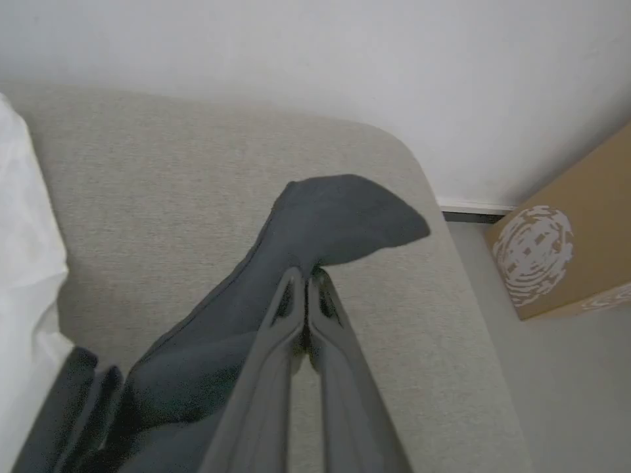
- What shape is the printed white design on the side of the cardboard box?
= Round, like a circle
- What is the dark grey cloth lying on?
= A light grey-beige fabric surface
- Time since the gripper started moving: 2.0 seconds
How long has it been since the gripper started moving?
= It has been 2.0 seconds since the gripper started moving.
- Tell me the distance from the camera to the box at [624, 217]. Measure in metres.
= 0.603
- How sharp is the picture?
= The picture is somewhat soft and slightly blurry, without crisp fine detail.
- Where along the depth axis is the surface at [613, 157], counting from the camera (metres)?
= 0.615
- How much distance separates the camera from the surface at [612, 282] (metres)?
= 0.625
